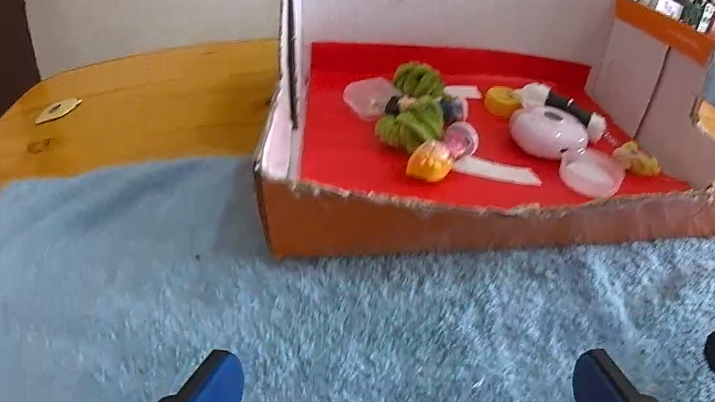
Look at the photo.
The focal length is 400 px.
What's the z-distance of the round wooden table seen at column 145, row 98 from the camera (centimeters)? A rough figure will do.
28 centimeters

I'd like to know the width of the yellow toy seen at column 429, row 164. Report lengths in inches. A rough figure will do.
1 inch

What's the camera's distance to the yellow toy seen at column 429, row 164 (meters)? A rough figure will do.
0.20 meters

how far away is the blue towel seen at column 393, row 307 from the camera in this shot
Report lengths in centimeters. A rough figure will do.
16 centimeters

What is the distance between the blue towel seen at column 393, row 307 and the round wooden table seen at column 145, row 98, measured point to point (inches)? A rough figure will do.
12 inches

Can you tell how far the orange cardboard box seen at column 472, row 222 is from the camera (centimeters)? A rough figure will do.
15 centimeters

